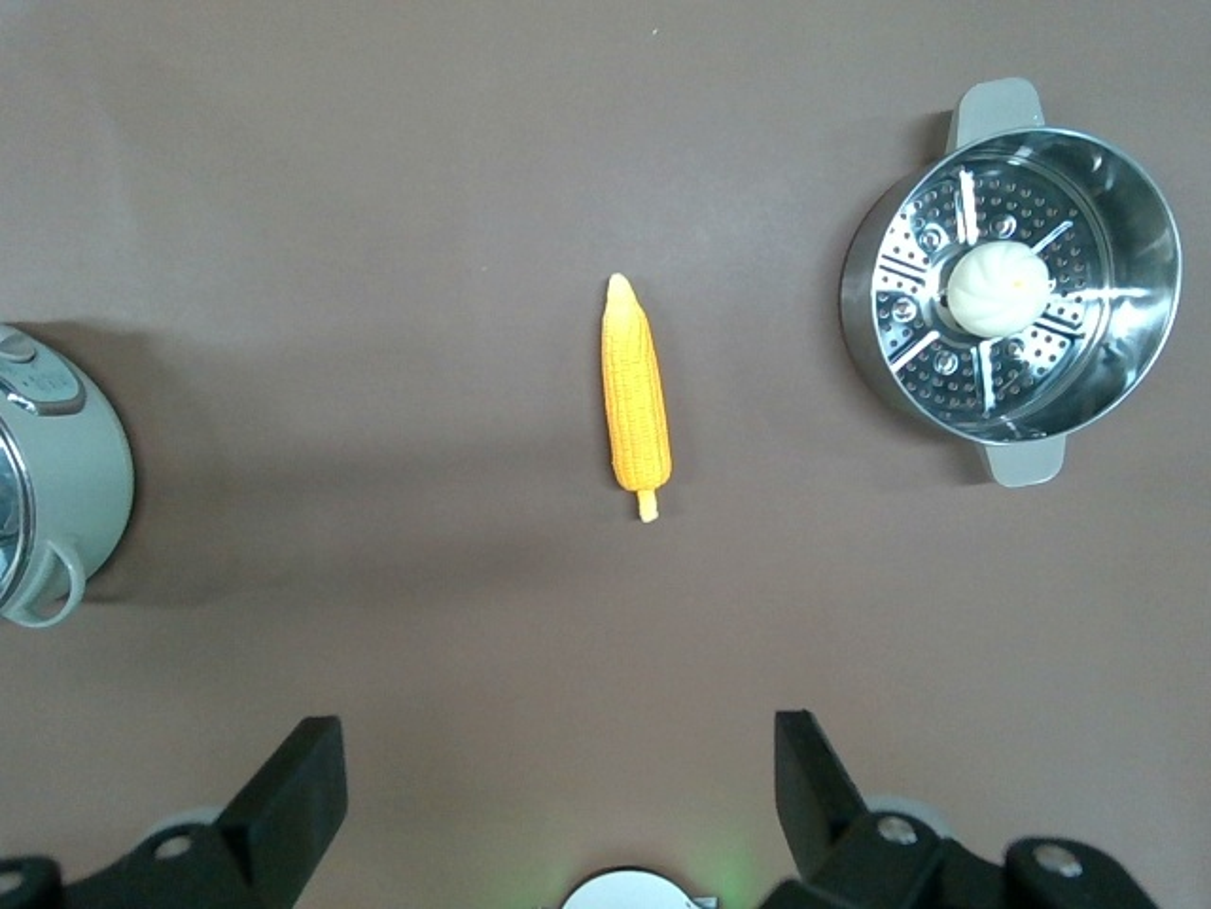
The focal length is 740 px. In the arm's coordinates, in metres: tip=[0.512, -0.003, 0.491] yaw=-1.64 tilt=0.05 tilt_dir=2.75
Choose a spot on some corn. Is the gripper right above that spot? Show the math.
Corn: at (636, 421)
Going straight down, the gripper lands at: (601, 433)
Error right in the picture: about 0.030 m
Error up in the picture: about 0.016 m
Picture right, in the arm's axes = (cos(yaw), sin(yaw)) = (cos(-1.64), sin(-1.64)) = (-0.069, -0.998)
Picture up, in the arm's axes = (-sin(yaw), cos(yaw)) = (0.998, -0.069)
Move = error right * picture right + error up * picture up = 0.030 * (-0.069, -0.998) + 0.016 * (0.998, -0.069) = (0.014, -0.031) m
Target = tip + move = (0.512, -0.003) + (0.014, -0.031) = (0.526, -0.034) m
Length of the move = sqrt(0.014^2 + (-0.031)^2) = 0.034 m
Lined up (within 0.02 m)? 0.034 >= 0.02, so no
